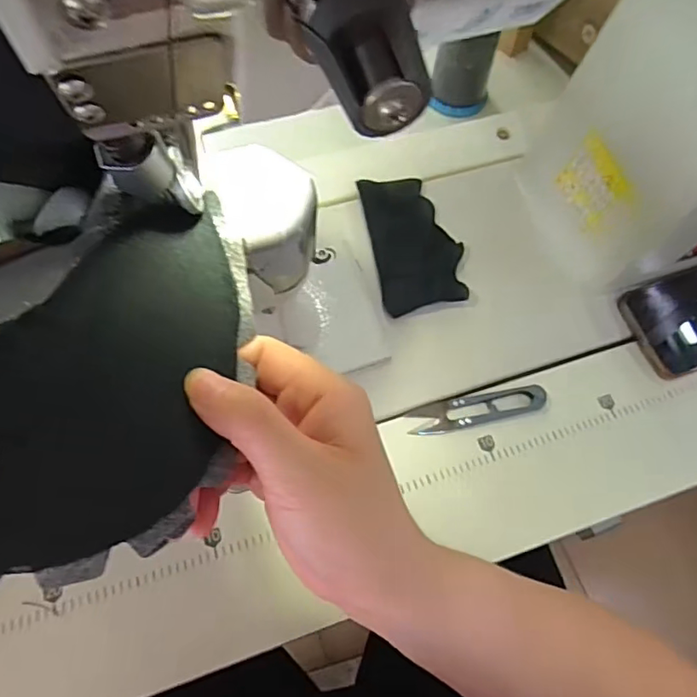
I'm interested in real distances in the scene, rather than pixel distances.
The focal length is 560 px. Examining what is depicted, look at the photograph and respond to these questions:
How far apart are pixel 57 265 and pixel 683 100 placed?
0.34 meters

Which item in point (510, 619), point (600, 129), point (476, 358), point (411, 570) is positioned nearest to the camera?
point (411, 570)

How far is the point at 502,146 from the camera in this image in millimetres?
493

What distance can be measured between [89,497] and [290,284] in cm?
14.9

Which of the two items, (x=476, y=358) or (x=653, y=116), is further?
(x=476, y=358)

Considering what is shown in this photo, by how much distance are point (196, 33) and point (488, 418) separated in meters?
0.33

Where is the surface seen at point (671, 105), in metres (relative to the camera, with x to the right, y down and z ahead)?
(0.189, -0.142, 0.328)

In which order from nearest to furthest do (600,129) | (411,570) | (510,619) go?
(411,570), (510,619), (600,129)

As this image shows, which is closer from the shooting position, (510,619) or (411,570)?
(411,570)

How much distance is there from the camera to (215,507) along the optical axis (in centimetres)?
23.1

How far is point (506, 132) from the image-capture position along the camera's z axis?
0.50 metres

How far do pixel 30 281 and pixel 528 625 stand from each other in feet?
0.85

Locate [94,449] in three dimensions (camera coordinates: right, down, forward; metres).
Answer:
(-0.089, 0.035, 0.197)

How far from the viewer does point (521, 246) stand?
0.45 m

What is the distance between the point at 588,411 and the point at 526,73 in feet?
1.18

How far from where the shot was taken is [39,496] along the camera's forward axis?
0.610 ft

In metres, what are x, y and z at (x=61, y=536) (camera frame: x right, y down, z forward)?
(-0.095, 0.062, 0.187)

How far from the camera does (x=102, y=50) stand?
0.13 meters

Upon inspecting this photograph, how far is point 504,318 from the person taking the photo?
1.445ft

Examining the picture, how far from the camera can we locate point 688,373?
0.43 meters

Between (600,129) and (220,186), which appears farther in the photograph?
(600,129)

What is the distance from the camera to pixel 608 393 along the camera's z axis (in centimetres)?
42.3

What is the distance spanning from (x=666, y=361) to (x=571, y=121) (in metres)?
0.19
